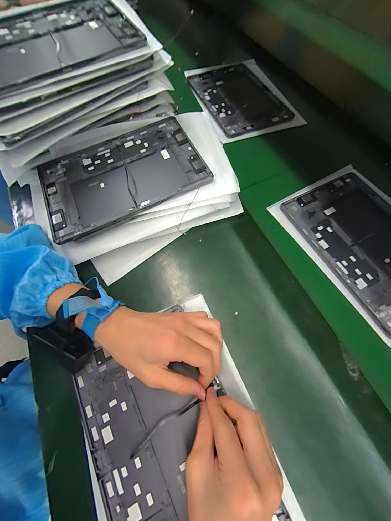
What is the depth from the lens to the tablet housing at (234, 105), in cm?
51.2
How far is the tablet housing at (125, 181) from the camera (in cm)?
34.4
